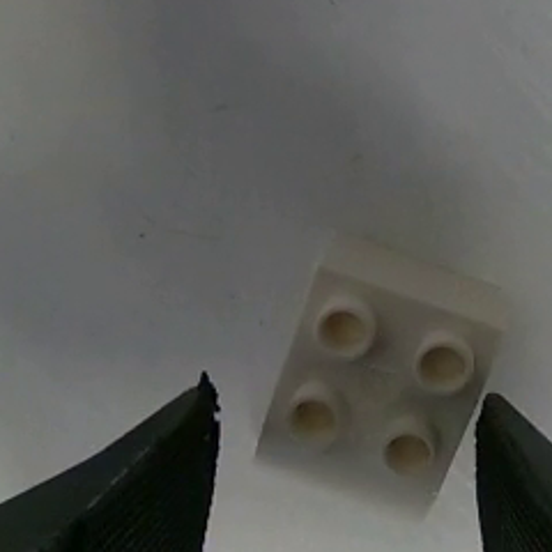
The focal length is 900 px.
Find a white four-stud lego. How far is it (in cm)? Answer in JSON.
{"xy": [382, 387], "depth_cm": 14.3}
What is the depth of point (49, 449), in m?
0.18
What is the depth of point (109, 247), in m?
0.16
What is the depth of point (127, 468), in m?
0.11
